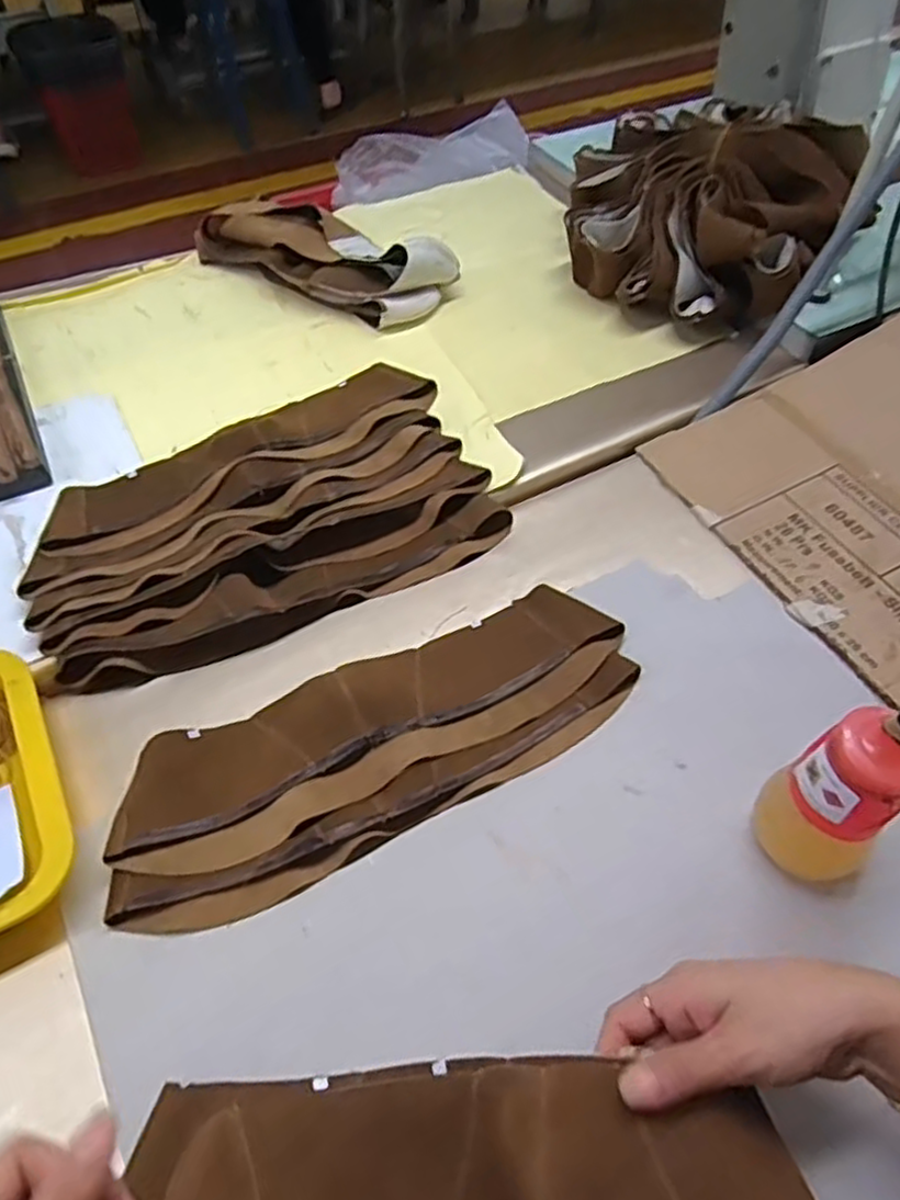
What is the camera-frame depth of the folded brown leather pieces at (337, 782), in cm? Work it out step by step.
Opposite edges: (109, 872), (638, 664)
Real size across the view ≈ 38.3 cm
Size in the image = √((638 − 109)² + (872 − 664)²) = 568 px
Focal length ≈ 760 px
Depth = focal length × real size ÷ size in the image = 760 × 38.3 ÷ 568 = 51.2 cm
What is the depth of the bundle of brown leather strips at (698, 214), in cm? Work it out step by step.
Opposite edges: (565, 214), (842, 214)
Real size across the view ≈ 30.2 cm
Size in the image = 842 − 565 = 277 px
Depth = focal length × real size ÷ size in the image = 760 × 30.2 ÷ 277 = 82.9 cm
